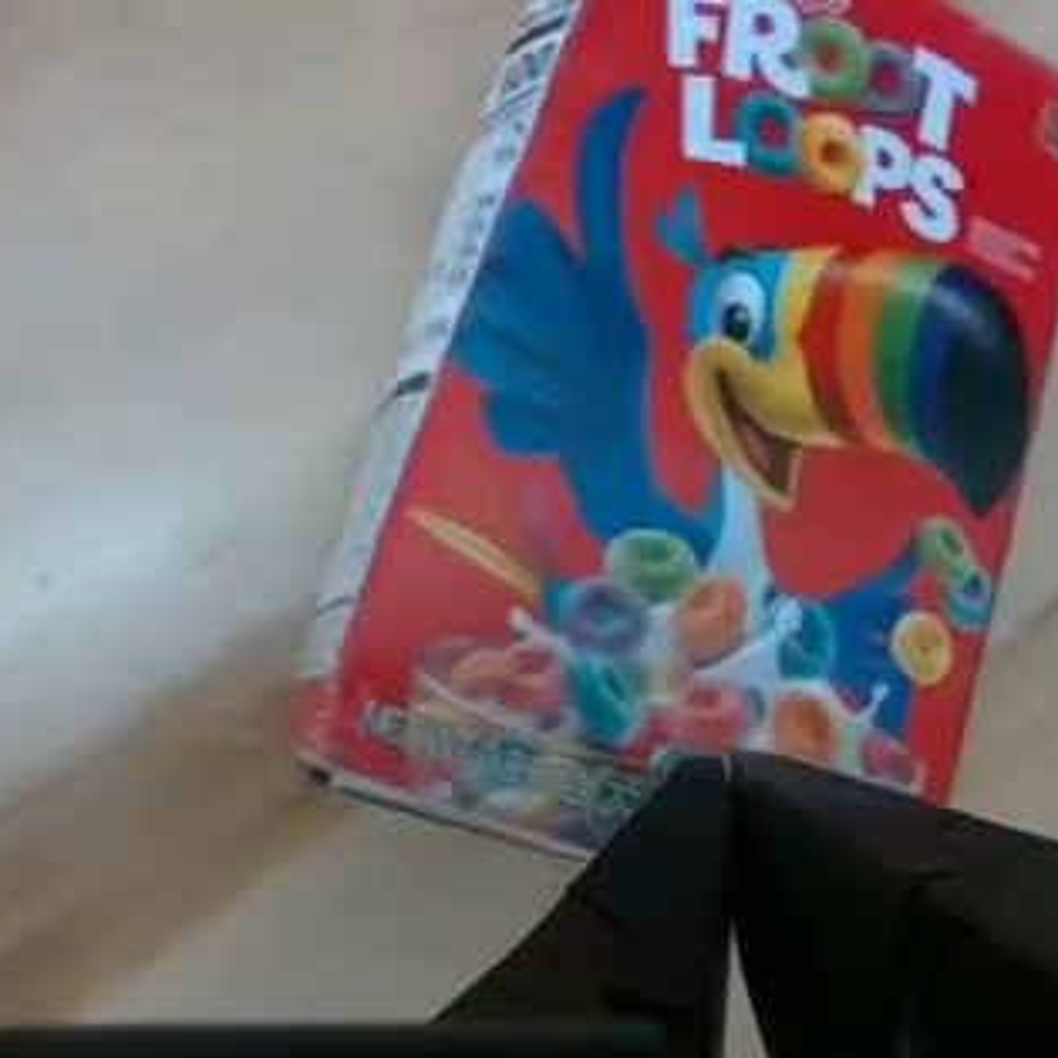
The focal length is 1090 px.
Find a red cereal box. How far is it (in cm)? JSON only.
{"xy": [668, 550], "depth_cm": 12.8}
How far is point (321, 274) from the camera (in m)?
0.158
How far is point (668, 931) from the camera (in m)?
0.067
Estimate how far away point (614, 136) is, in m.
0.134
